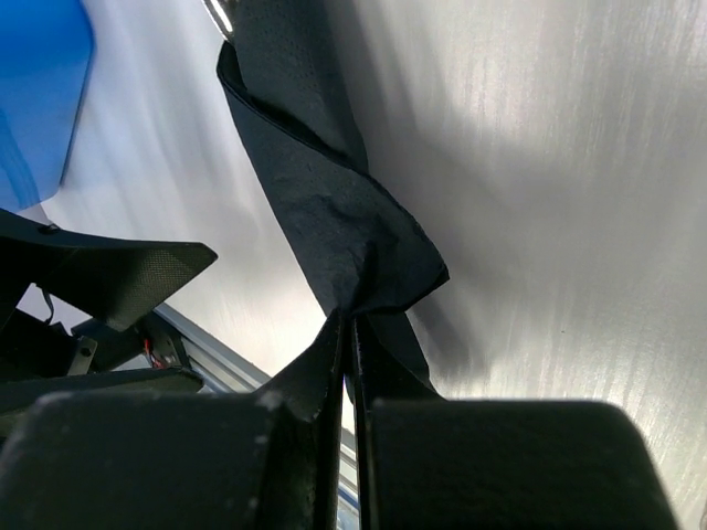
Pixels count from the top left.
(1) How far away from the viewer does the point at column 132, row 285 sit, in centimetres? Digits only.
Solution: 22.8
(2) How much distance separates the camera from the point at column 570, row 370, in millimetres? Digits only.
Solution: 145
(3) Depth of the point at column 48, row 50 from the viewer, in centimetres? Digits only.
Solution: 25.7
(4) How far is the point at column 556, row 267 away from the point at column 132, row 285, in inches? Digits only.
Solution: 8.1
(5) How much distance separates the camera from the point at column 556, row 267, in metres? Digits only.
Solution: 0.132
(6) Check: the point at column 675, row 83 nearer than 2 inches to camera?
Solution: No.
